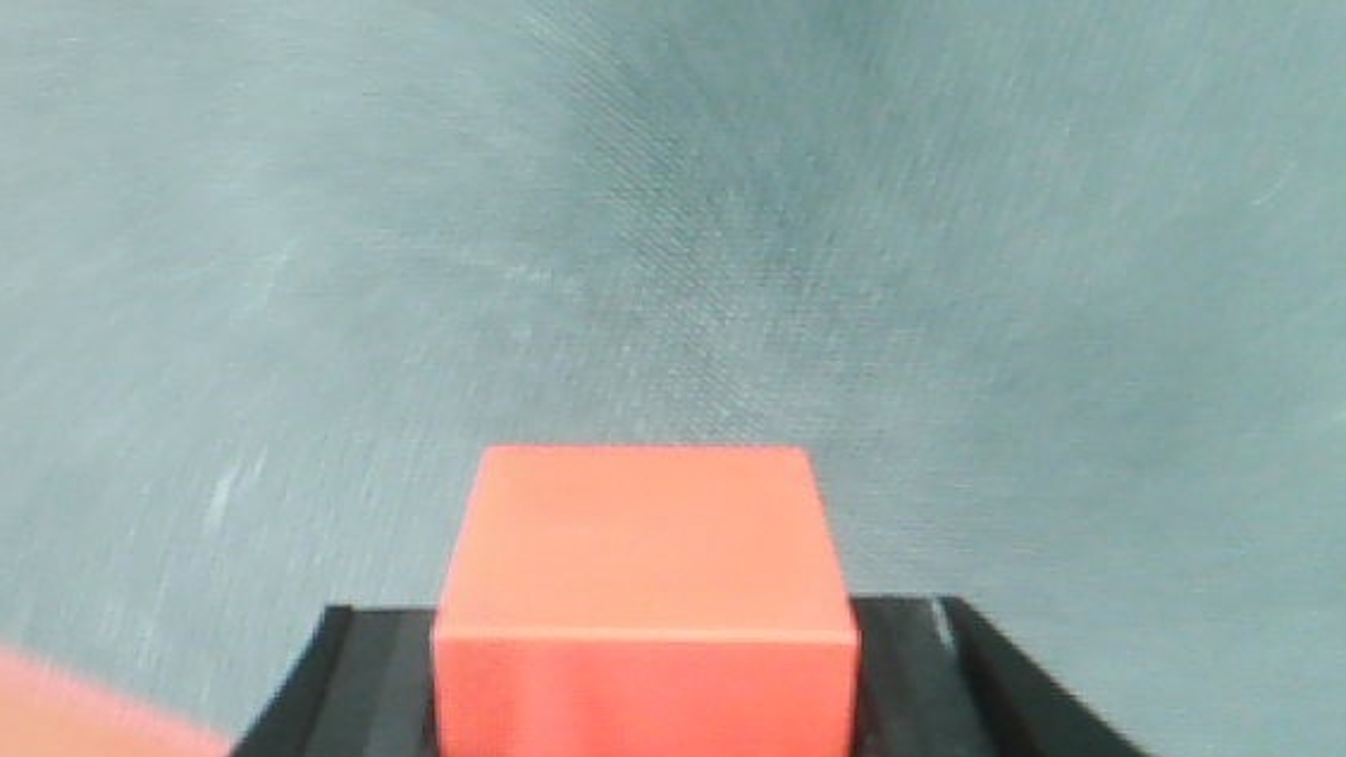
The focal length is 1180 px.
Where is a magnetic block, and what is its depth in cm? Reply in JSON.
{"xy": [647, 634], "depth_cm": 9.5}
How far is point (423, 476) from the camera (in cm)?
23.7
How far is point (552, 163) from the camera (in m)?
0.229
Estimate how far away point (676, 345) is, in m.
0.229
